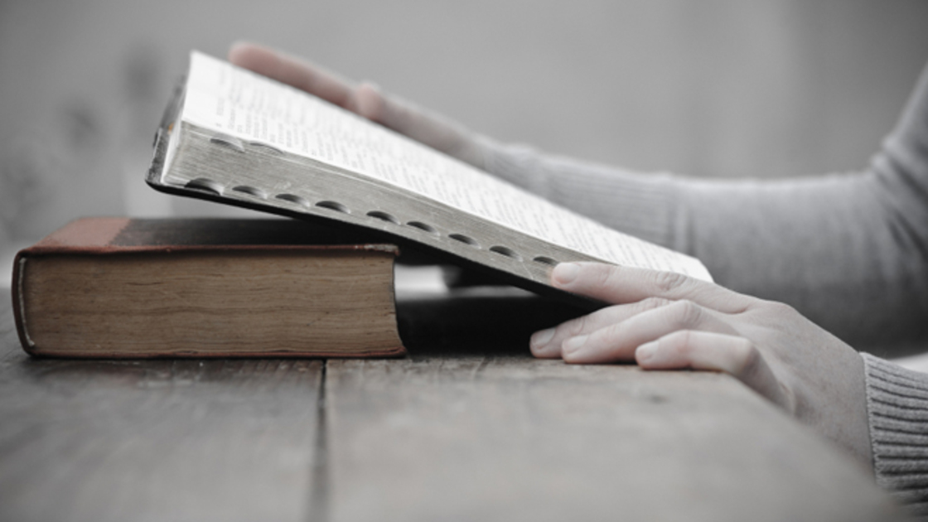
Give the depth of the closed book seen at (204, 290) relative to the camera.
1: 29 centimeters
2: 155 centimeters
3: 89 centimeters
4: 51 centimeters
1
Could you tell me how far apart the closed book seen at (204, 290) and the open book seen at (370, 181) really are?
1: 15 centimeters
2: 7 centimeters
2
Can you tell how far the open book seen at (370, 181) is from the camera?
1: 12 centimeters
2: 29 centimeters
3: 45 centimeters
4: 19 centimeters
2
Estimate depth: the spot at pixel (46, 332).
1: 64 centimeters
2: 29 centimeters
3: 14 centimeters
2
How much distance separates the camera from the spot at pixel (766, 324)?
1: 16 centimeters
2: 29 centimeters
2
